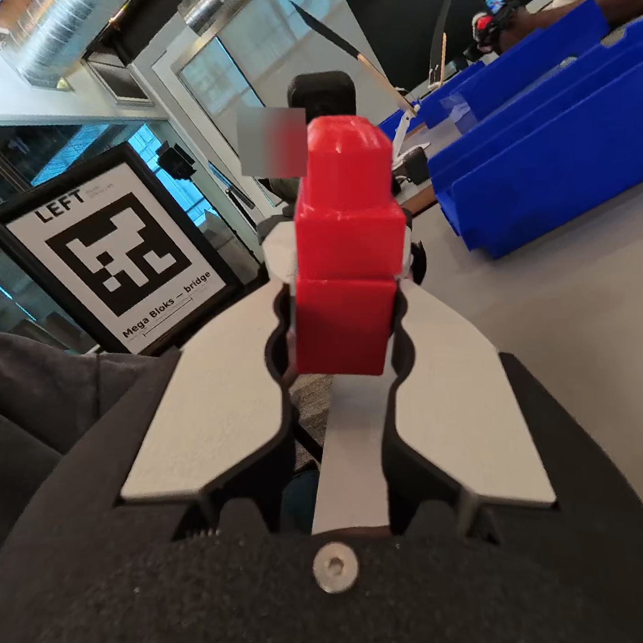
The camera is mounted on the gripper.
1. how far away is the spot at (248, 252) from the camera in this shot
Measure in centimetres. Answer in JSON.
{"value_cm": 442.9}
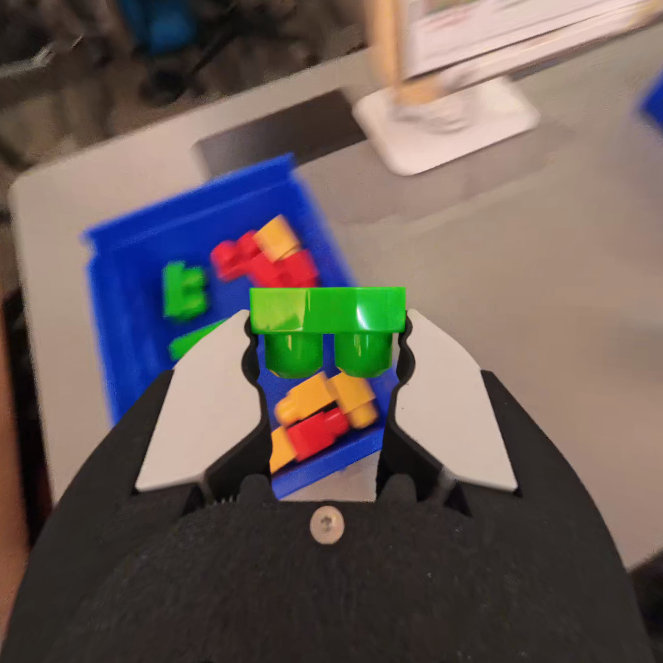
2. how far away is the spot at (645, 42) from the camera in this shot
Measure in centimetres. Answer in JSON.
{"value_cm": 44.7}
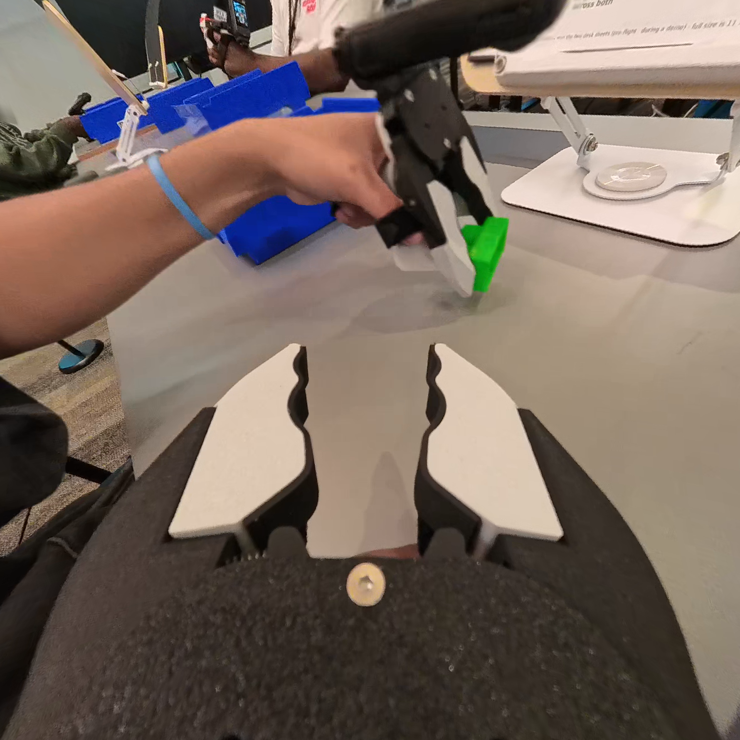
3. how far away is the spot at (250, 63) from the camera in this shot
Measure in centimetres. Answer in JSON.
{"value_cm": 88.5}
